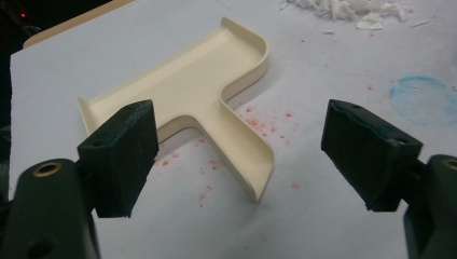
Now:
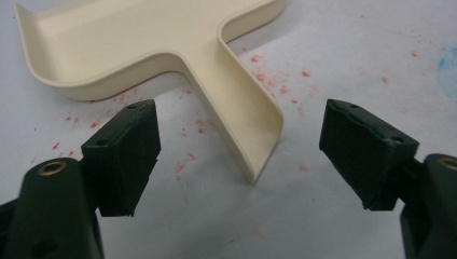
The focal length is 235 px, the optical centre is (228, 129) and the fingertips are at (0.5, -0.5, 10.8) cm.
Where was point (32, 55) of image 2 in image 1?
[90, 130]
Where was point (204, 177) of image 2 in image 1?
[220, 202]
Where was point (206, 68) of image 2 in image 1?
[213, 121]
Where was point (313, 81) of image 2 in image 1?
[295, 119]
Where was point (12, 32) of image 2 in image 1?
[73, 116]
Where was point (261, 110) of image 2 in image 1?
[257, 147]
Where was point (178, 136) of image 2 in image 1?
[198, 174]
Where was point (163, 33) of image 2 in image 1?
[179, 101]
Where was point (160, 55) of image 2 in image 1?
[178, 117]
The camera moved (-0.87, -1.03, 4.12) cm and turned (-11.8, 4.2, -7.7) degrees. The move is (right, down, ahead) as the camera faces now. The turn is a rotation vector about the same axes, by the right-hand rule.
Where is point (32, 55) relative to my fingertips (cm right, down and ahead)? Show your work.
Match in image 1: (90, 130)
Lens distortion: small
Corrected for the turn = (90, 130) rotated by (11.8, -4.2, 7.7) degrees = (66, 58)
Disparity in x = 66 - 32 = 34 px
Pixels from centre = 66 - 228 = -162 px
Depth = (focal length × move right - pixels from centre × move ahead) / disparity = (235 × (-0.87) - (-162) × 4.12) / 34 = (-204.45 - (-667.44)) / 34 = 462.99 / 34 = 13.6 cm
Right of the camera ≈ -11.5 cm
Down from the camera ≈ -4.3 cm
Offset = (right, down, depth) - fingertips = (-11.5, -4.3, 13.6) - (0.5, -0.5, 10.8) = (-12.0, -3.8, 2.8) cm
Between the fingers? no
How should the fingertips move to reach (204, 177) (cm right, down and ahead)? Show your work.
Match in image 1: (220, 202)
Lens distortion: small
Corrected for the turn = (220, 202) rotated by (11.8, -4.2, 7.7) degrees = (197, 149)
Disparity in y = 149 - 177 = -28 px
Pixels from centre = 149 - 129 = 20 px
Depth = (focal length × move down - pixels from centre × move ahead) / disparity = (235 × (-1.03) - 20 × 4.12) / (-28) = (-242.05 - 82.4) / (-28) = -324.45 / (-28) = 11.6 cm
Right of the camera = (x - centre x) × depth / focal length = (204 - 228) × 11.6 / 235 = -1.2 cm
Down from the camera = (y - centre y) × depth / focal length = (177 - 129) × 11.6 / 235 = 2.4 cm
Offset = (right, down, depth) - fingertips = (-1.2, 2.4, 11.6) - (0.5, -0.5, 10.8) = (-1.7, 2.9, 0.8) cm
Between the fingers? no
